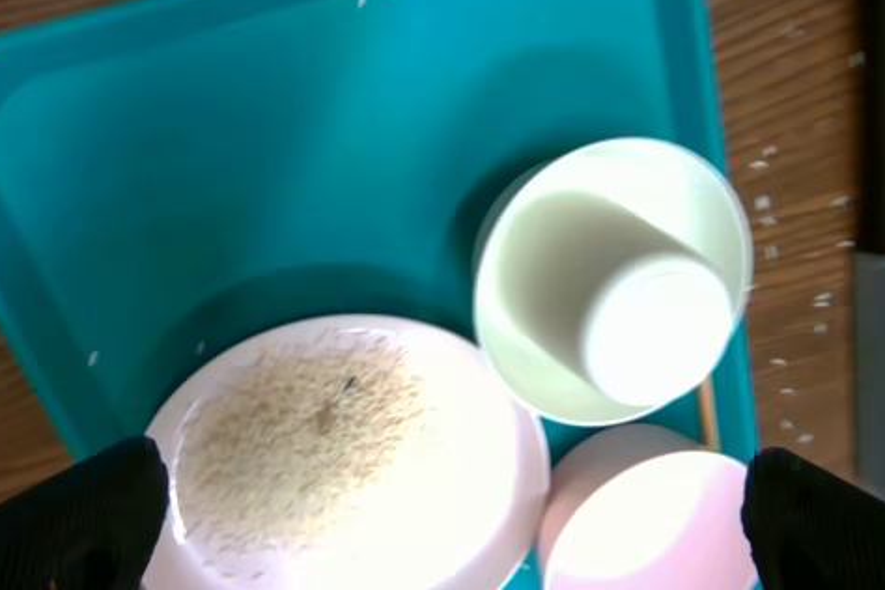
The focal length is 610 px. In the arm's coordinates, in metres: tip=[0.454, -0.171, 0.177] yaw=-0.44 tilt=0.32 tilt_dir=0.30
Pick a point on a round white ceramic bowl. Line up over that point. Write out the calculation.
Round white ceramic bowl: pixel (462, 551)
Spot straight below the gripper: (358, 237)
Gap right in the picture ≈ 0.047 m
Gap up in the picture ≈ -0.163 m
Picture right, in the arm's axes = (cos(yaw), sin(yaw)) = (cos(-0.44), sin(-0.44)) = (0.905, -0.426)
Picture up, in the arm's axes = (-sin(yaw), cos(yaw)) = (0.426, 0.905)
Move = gap right * picture right + gap up * picture up = 0.047 * (0.905, -0.426) + (-0.163) * (0.426, 0.905) = (-0.027, -0.168) m
Goal = tip + move = (0.454, -0.171) + (-0.027, -0.168) = (0.427, -0.339) m
Distance to move = sqrt((-0.027)^2 + (-0.168)^2) = 0.170 m
Lined up before moving (within 0.02 m)? 0.170 >= 0.02, so no
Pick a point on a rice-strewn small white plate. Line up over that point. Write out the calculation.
Rice-strewn small white plate: pixel (437, 518)
Spot straight below the gripper: (358, 237)
Gap right in the picture ≈ 0.035 m
Gap up in the picture ≈ -0.143 m
Picture right, in the arm's axes = (cos(yaw), sin(yaw)) = (cos(-0.44), sin(-0.44)) = (0.905, -0.426)
Picture up, in the arm's axes = (-sin(yaw), cos(yaw)) = (0.426, 0.905)
Move = gap right * picture right + gap up * picture up = 0.035 * (0.905, -0.426) + (-0.143) * (0.426, 0.905) = (-0.029, -0.144) m
Goal = tip + move = (0.454, -0.171) + (-0.029, -0.144) = (0.425, -0.315) m
Distance to move = sqrt((-0.029)^2 + (-0.144)^2) = 0.147 m
Lined up before moving (within 0.02 m)? 0.147 >= 0.02, so no
